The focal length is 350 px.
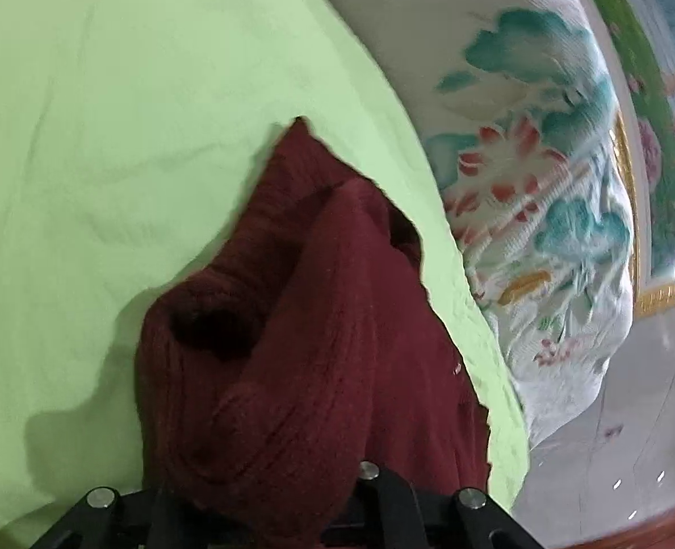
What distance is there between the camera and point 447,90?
1.329 feet

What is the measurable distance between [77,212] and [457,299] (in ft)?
1.653

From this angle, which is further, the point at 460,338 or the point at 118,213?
the point at 460,338

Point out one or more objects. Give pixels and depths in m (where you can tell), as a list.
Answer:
- sweater (305, 328)
- sheet (9, 186): 0.067 m

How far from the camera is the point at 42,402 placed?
2.43 inches

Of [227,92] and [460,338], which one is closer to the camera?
[227,92]

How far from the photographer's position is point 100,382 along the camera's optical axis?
7.9 centimetres

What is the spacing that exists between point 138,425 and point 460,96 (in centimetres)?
48.5

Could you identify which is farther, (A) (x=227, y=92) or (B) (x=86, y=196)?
(A) (x=227, y=92)

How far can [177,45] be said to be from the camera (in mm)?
149

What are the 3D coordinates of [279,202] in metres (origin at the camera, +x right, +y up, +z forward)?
(-0.028, 0.036, 0.171)

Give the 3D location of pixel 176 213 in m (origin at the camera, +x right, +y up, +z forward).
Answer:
(-0.061, 0.025, 0.124)

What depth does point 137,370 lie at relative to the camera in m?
0.092

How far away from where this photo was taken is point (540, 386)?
75.7cm

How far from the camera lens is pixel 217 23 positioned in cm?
18.3

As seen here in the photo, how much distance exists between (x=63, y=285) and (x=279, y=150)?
14.2cm

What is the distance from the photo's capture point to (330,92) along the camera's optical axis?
289 mm

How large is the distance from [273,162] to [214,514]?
0.552ft
